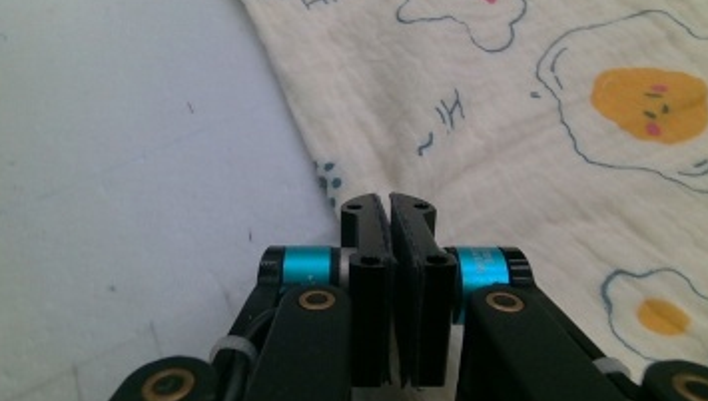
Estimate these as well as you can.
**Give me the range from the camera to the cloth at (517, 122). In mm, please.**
The camera is 143 mm from the cloth at (517, 122).

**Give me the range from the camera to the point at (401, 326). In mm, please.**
The camera is 84 mm from the point at (401, 326).

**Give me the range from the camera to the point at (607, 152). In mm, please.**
The camera is 136 mm from the point at (607, 152).

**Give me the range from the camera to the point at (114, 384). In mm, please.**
The camera is 101 mm from the point at (114, 384).

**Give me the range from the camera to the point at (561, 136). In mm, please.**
The camera is 140 mm from the point at (561, 136).

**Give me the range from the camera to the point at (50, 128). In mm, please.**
The camera is 146 mm from the point at (50, 128).

